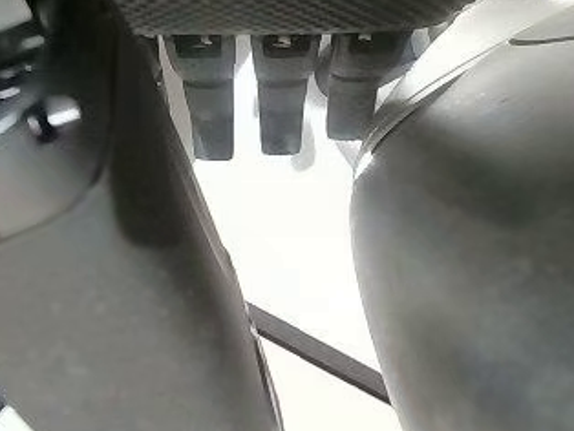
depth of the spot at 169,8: 7 centimetres
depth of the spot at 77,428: 7 centimetres
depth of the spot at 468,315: 9 centimetres
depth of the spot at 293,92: 15 centimetres
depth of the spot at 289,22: 8 centimetres
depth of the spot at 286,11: 8 centimetres
